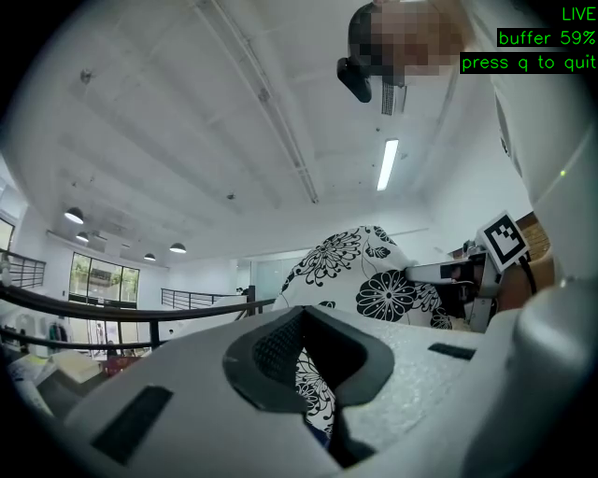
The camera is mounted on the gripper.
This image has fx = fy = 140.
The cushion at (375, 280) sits 0.22 m from the camera.
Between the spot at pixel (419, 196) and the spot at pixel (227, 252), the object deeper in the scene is the spot at pixel (227, 252).
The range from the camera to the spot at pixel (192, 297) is 4.62 m.
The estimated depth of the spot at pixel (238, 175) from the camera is 3.00 m.
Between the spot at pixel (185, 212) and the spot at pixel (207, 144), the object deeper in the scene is the spot at pixel (185, 212).
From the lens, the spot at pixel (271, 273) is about 5.86 m away.
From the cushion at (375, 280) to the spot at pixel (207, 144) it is 3.24 m.
